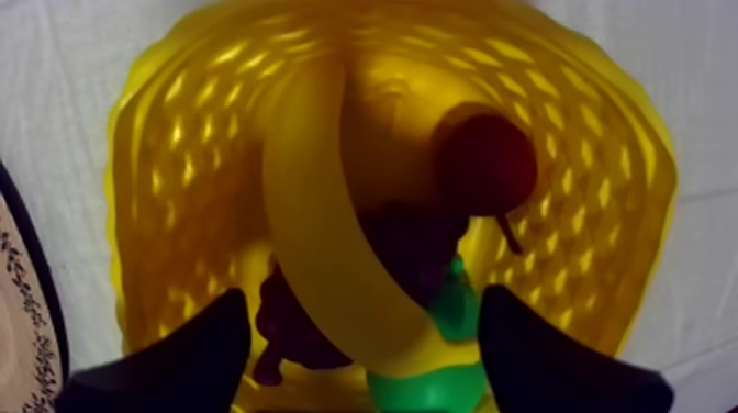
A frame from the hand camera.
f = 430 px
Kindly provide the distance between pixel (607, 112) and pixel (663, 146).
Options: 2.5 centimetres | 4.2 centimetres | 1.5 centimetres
2.5 centimetres
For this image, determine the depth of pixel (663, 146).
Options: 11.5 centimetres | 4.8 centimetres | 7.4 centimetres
11.5 centimetres
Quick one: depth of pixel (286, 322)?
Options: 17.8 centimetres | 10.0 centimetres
17.8 centimetres
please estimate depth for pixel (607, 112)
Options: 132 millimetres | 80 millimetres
132 millimetres
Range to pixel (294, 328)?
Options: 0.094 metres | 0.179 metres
0.179 metres
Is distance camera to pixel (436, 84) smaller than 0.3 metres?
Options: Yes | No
Yes
